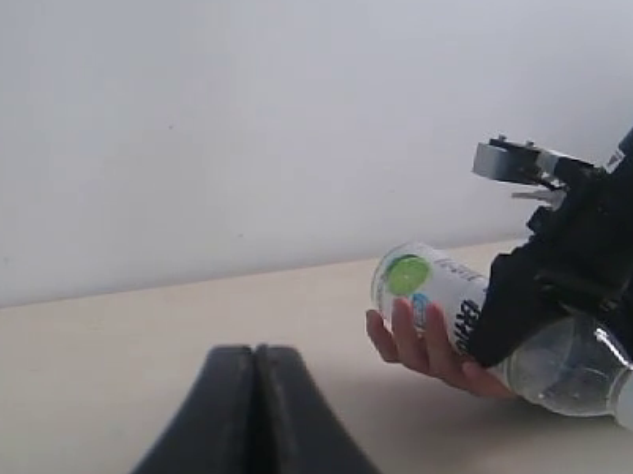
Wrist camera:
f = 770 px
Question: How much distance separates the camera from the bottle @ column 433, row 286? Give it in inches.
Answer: 20.5

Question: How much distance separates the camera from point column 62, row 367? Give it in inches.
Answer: 23.9

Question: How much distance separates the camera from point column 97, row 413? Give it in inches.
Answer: 21.8

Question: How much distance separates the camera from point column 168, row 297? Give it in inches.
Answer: 29.6

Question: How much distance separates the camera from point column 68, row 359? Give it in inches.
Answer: 24.4

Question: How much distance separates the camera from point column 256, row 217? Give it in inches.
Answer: 32.0

